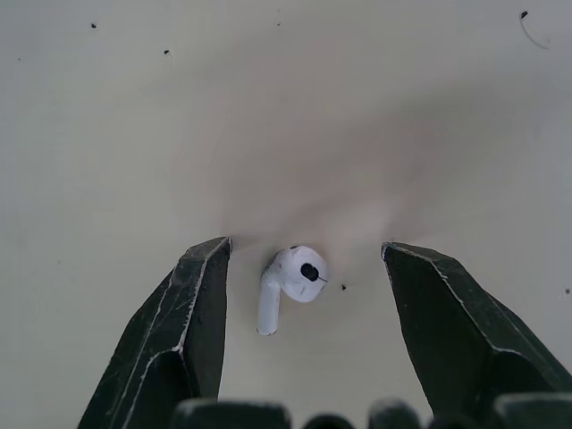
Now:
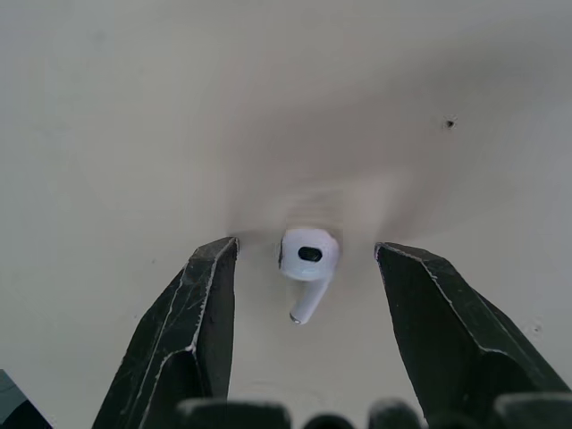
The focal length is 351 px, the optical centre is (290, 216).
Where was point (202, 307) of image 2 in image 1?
on the gripper
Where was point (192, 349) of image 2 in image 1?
on the gripper
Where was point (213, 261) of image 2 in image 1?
on the gripper
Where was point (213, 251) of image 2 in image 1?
on the gripper
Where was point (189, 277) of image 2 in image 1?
on the gripper
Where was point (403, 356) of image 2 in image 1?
on the gripper
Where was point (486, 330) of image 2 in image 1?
on the gripper
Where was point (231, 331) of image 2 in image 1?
on the gripper
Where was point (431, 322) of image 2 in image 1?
on the gripper
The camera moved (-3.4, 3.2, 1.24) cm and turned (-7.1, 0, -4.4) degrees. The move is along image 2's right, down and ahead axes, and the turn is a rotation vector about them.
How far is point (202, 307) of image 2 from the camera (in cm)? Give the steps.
Match in image 1: it moves with the camera, so can't triangulate
Estimated depth ≈ 6.7 cm
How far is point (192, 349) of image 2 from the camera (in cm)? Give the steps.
Match in image 1: it moves with the camera, so can't triangulate
Estimated depth ≈ 6.0 cm
